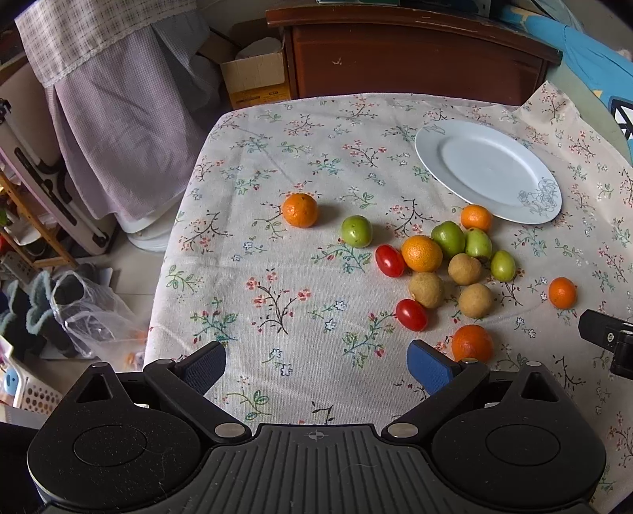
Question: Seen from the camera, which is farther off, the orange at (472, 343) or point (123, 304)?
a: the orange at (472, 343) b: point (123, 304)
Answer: b: point (123, 304)

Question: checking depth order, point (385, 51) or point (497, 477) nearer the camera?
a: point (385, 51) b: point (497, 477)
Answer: b: point (497, 477)

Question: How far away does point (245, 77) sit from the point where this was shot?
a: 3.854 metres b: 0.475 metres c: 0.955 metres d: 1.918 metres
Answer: b: 0.475 metres

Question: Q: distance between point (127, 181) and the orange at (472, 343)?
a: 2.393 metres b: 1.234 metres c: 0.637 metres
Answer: c: 0.637 metres

